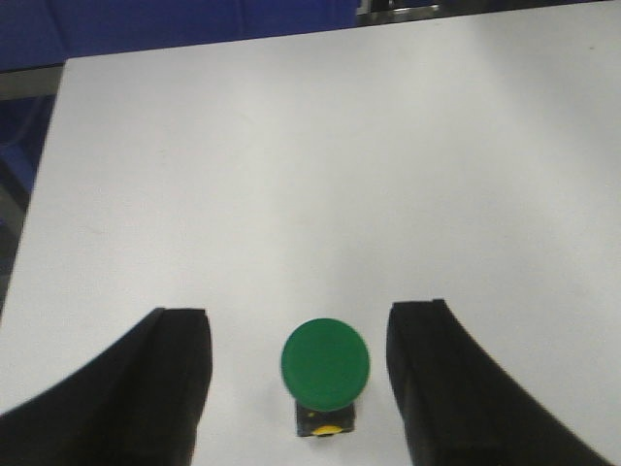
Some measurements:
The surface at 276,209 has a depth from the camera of 34.8 centimetres.
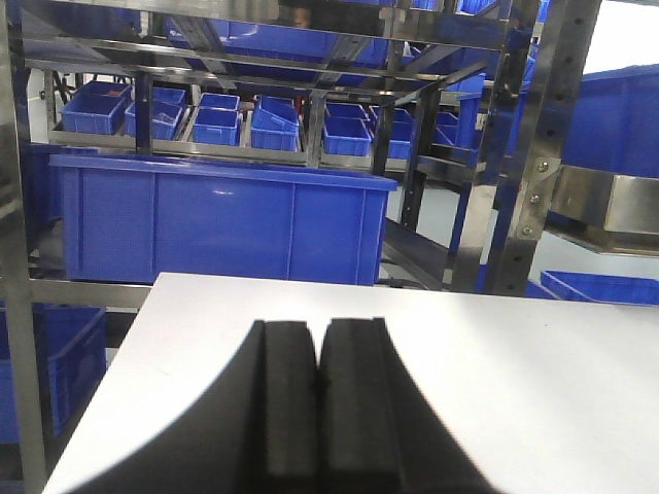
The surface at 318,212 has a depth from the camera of 71.0 centimetres.
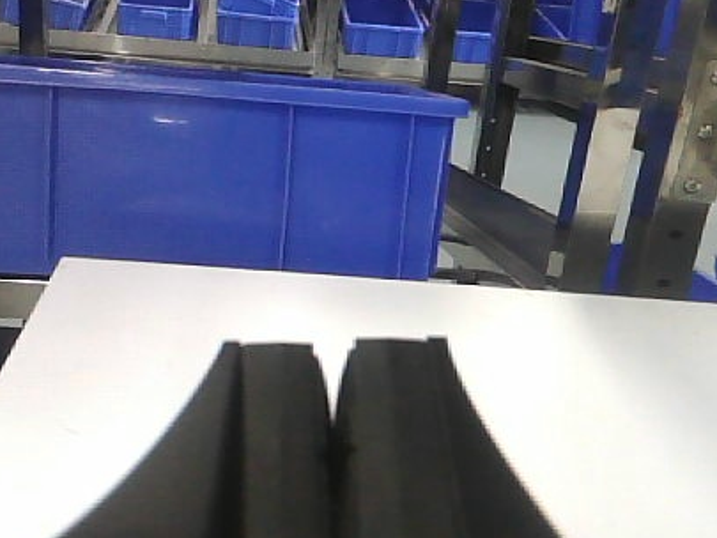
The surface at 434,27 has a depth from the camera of 137.7 centimetres.
